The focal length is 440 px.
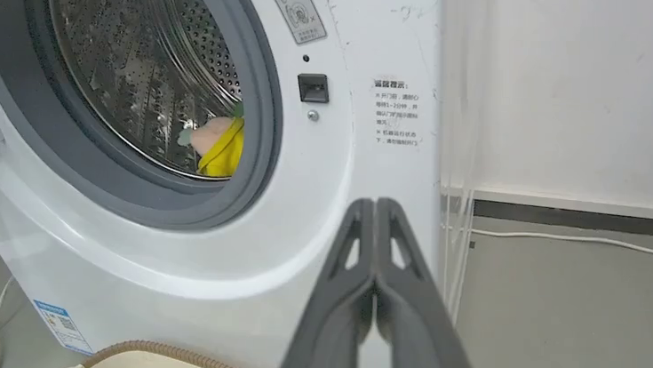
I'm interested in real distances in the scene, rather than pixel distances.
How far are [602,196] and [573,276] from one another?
0.157m

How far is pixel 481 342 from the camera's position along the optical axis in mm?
659

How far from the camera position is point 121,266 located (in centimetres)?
55.3

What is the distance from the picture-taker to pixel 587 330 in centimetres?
64.8

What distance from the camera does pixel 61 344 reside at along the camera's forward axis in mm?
728

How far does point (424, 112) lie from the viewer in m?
0.305

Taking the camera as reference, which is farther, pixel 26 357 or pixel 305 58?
pixel 26 357

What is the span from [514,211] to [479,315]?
0.248 metres

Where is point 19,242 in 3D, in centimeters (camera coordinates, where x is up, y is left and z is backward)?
(-7.9, 41.0, -61.0)

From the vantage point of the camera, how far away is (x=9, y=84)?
49.9 centimetres

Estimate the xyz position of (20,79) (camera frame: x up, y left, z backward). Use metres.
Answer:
(0.113, 0.332, -0.510)

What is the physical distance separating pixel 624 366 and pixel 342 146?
57.0 centimetres

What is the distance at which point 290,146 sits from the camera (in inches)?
15.20

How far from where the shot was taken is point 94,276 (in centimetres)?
57.6

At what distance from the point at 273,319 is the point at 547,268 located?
1.863ft

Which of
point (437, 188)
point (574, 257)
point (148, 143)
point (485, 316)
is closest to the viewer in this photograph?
point (437, 188)

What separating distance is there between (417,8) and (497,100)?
54.3 cm

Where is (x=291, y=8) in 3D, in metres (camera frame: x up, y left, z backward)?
(0.127, 0.024, -0.330)

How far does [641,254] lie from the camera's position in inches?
29.96

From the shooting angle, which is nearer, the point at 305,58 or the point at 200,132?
the point at 305,58

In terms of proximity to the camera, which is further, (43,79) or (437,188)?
(43,79)

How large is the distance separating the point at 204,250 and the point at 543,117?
606 mm

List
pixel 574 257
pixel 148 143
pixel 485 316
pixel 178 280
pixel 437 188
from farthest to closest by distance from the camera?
1. pixel 574 257
2. pixel 485 316
3. pixel 148 143
4. pixel 178 280
5. pixel 437 188
